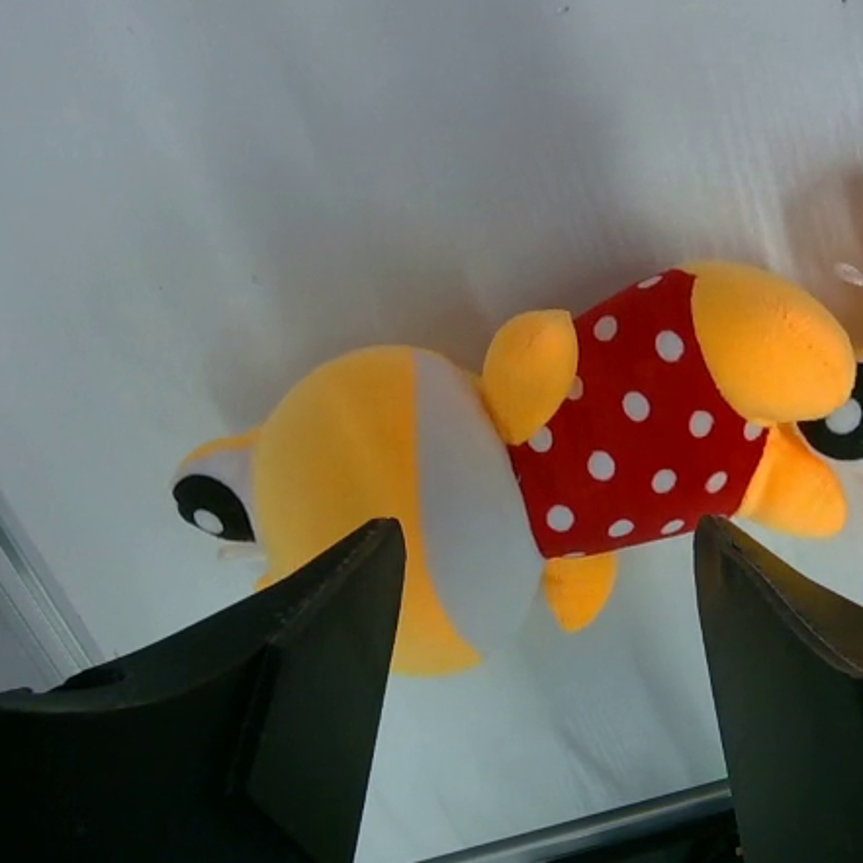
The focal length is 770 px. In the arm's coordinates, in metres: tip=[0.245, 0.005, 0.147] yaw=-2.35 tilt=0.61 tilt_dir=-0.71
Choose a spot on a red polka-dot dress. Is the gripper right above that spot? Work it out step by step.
Red polka-dot dress: at (644, 453)
Spot straight below the gripper: (560, 446)
Offset right in the image ≈ 0.024 m
Offset up in the image ≈ -0.003 m
Image right, in the arm's axes = (cos(yaw), sin(yaw)) = (cos(-2.35), sin(-2.35)) = (-0.703, -0.711)
Image up, in the arm's axes = (-sin(yaw), cos(yaw)) = (0.711, -0.703)
Move = offset right × image right + offset up × image up = 0.024 × (-0.703, -0.711) + (-0.003) × (0.711, -0.703) = (-0.019, -0.015) m
New position = tip + move = (0.245, 0.005) + (-0.019, -0.015) = (0.226, -0.010) m
Length of the move = √((-0.019)² + (-0.015)²) = 0.024 m
Lined up (within 0.02 m)? 0.024 ≥ 0.02, so no
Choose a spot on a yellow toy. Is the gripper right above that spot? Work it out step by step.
Yellow toy: at (611, 423)
Spot straight below the gripper: (560, 446)
Offset right in the image ≈ 0.014 m
Offset up in the image ≈ 0.006 m
Image right, in the arm's axes = (cos(yaw), sin(yaw)) = (cos(-2.35), sin(-2.35)) = (-0.703, -0.711)
Image up, in the arm's axes = (-sin(yaw), cos(yaw)) = (0.711, -0.703)
Move = offset right × image right + offset up × image up = 0.014 × (-0.703, -0.711) + 0.006 × (0.711, -0.703) = (-0.006, -0.014) m
New position = tip + move = (0.245, 0.005) + (-0.006, -0.014) = (0.239, -0.009) m
Length of the move = √((-0.006)² + (-0.014)²) = 0.015 m
Lined up (within 0.02 m)? 0.015 < 0.02, so yes
